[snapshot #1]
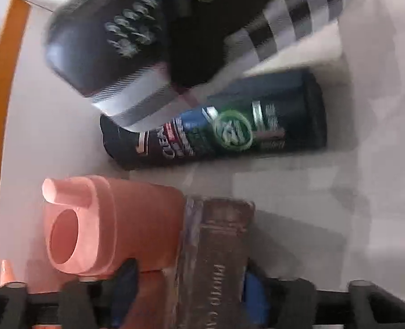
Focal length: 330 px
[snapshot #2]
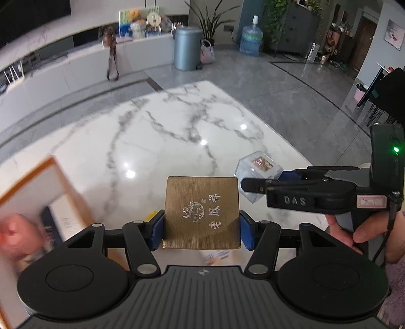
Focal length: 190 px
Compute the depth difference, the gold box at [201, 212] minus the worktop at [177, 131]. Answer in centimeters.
-31.2 cm
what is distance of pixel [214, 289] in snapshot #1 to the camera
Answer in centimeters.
13.1 cm
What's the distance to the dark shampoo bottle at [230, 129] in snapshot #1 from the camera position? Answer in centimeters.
16.0 cm
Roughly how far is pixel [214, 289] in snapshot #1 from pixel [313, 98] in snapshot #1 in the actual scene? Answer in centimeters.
9.3 cm
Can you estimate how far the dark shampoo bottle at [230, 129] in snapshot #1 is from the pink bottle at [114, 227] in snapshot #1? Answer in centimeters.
7.2 cm
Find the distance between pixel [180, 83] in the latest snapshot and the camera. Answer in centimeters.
144.8 cm
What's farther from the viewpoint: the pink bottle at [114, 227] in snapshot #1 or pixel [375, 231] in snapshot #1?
the pink bottle at [114, 227] in snapshot #1
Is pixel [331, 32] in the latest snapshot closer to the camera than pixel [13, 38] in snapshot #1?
no
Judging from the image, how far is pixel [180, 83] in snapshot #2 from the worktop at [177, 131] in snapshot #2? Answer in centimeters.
117.2 cm
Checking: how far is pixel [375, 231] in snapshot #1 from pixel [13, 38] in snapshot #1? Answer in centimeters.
22.2 cm
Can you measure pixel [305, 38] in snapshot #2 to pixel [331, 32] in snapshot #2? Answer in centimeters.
141.9 cm
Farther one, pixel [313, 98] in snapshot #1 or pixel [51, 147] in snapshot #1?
pixel [51, 147] in snapshot #1
